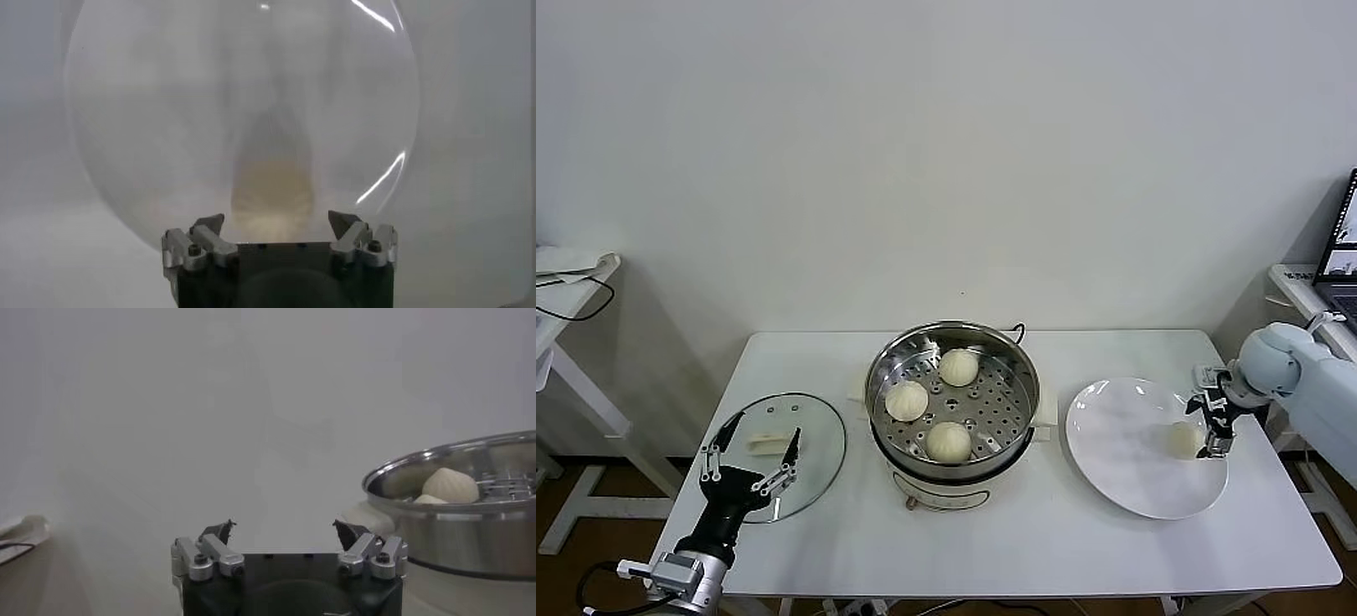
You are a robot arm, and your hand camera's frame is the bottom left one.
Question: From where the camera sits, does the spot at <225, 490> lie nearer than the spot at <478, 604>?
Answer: no

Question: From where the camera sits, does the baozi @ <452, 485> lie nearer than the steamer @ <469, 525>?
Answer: no

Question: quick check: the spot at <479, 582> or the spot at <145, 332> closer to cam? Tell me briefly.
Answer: The spot at <479, 582>, I think.

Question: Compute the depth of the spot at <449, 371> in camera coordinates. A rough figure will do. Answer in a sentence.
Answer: It's about 64 centimeters away.

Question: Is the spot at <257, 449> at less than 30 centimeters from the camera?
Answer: no

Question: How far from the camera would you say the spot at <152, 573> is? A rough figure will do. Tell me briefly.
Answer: Looks like 66 centimeters.

